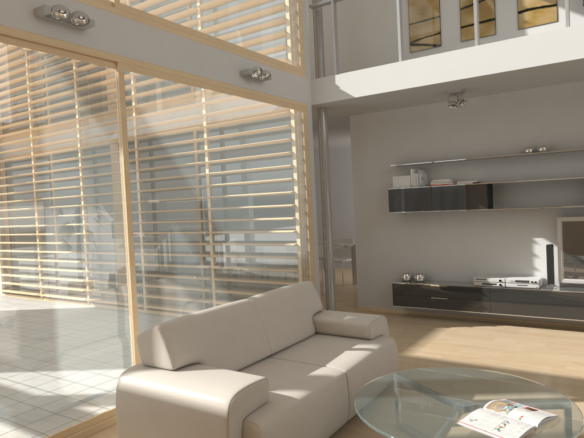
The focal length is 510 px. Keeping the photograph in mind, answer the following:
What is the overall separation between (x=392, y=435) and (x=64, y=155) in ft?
8.81

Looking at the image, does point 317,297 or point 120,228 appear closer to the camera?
point 120,228

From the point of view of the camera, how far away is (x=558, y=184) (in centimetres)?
564

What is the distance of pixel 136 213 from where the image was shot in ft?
12.7

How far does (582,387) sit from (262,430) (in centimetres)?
275

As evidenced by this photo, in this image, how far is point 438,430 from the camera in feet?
8.28

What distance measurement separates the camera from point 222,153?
15.5ft

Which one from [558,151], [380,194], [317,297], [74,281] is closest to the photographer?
[74,281]

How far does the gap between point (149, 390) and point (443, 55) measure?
4230mm

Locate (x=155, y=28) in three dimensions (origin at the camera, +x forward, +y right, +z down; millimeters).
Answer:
(4077, -1097, -1533)

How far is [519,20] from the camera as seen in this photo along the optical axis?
5.77m

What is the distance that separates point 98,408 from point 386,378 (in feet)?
6.69

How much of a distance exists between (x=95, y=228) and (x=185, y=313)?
1.11 metres

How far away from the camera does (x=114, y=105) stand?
3.76 m

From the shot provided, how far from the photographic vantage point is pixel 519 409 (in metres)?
2.64

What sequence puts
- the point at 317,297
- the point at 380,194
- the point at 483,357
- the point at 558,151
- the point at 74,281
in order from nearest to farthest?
the point at 74,281 → the point at 317,297 → the point at 483,357 → the point at 558,151 → the point at 380,194

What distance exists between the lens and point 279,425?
8.87 ft

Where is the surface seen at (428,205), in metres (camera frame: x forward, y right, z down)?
(6.16, 1.66, -0.17)

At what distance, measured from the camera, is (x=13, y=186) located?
3.13m

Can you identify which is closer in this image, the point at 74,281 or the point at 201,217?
the point at 74,281

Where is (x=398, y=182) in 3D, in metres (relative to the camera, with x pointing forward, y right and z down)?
(6.38, 1.34, -0.46)

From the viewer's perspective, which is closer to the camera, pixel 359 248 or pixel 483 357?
pixel 483 357

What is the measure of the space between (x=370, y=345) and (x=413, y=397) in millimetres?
917
